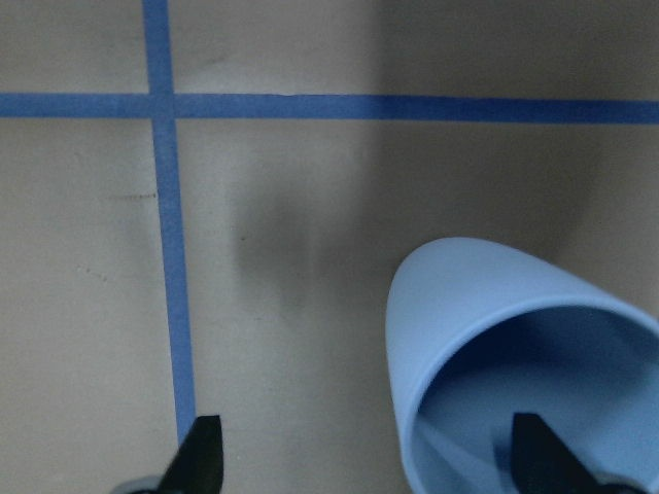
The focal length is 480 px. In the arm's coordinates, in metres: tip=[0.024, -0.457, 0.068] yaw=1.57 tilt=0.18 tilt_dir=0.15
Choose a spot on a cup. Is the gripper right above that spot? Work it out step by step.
Cup: pixel (463, 298)
Going straight down, the gripper lands at: (353, 326)
Gap right in the picture ≈ 0.025 m
Gap up in the picture ≈ 0.048 m
Picture right, in the arm's axes = (cos(yaw), sin(yaw)) = (cos(1.57), sin(1.57)) = (0.001, 1.000)
Picture up, in the arm's axes = (-sin(yaw), cos(yaw)) = (-1.000, 0.001)
Move = gap right * picture right + gap up * picture up = 0.025 * (0.001, 1.000) + 0.048 * (-1.000, 0.001) = (-0.048, 0.025) m
Target = tip + move = (0.024, -0.457) + (-0.048, 0.025) = (-0.024, -0.432) m
Distance to move = sqrt((-0.048)^2 + 0.025^2) = 0.054 m
Lined up (within 0.02 m)? 0.054 >= 0.02, so no
